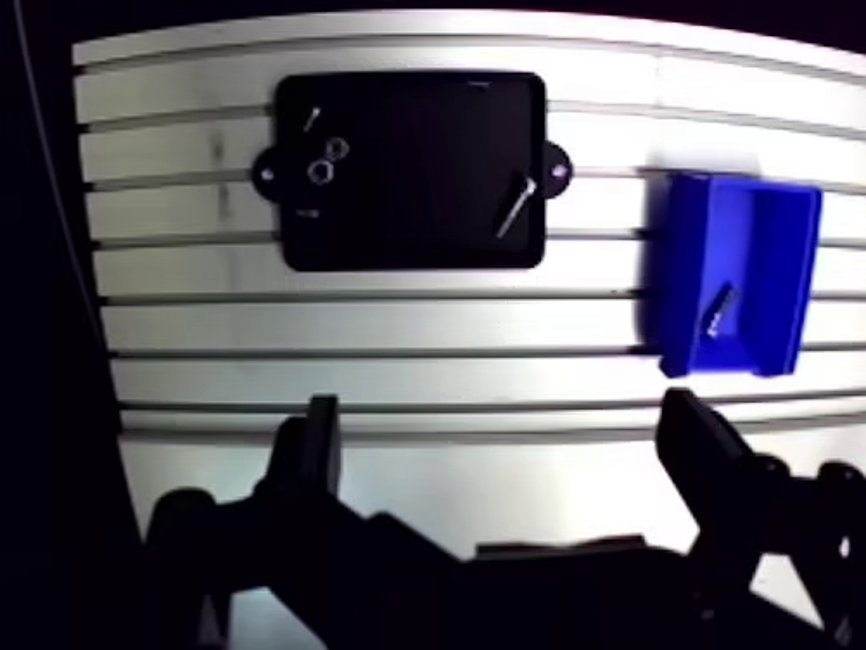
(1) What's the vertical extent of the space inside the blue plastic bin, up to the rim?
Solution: About 7.1 centimetres.
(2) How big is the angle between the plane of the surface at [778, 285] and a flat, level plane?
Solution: About 87°.
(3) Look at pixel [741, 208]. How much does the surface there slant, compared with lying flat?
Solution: About 2°.
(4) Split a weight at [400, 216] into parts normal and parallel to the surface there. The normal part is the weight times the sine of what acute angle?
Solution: About 88°.
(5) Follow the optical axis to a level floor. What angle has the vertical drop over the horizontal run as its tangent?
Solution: About 71°.
